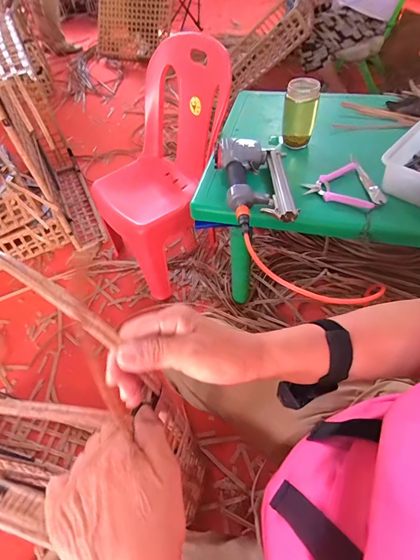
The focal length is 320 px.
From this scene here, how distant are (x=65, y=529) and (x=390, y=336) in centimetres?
31.5

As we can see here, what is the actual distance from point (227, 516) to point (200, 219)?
2.235 ft

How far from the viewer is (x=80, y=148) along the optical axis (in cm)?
189.7

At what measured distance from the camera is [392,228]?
2.066 ft

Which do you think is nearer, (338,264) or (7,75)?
(7,75)

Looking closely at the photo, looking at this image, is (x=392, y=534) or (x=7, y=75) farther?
(x=7, y=75)

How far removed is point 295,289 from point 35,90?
1.475 meters

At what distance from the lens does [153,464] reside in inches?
8.98

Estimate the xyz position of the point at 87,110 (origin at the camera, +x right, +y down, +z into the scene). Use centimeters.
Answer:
(-83.8, -116.5, 216.9)

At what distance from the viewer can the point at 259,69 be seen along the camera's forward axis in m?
1.964

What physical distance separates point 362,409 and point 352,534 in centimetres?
15.4

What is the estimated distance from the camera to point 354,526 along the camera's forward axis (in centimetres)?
25.5

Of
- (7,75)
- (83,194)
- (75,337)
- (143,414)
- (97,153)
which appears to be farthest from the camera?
(97,153)

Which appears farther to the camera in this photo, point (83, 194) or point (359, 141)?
point (83, 194)

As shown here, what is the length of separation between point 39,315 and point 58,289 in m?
1.013

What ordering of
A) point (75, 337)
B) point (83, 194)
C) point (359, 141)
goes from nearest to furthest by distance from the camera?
point (359, 141) → point (75, 337) → point (83, 194)

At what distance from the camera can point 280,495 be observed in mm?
355

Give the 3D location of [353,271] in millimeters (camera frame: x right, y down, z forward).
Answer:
(528, -31, 1163)

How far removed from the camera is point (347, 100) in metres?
1.030

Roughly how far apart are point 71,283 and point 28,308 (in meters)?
0.167

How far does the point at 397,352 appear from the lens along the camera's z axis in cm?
31.0

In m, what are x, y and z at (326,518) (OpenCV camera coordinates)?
(0.105, 0.215, 0.285)

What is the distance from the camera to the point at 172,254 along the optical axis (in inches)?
52.08
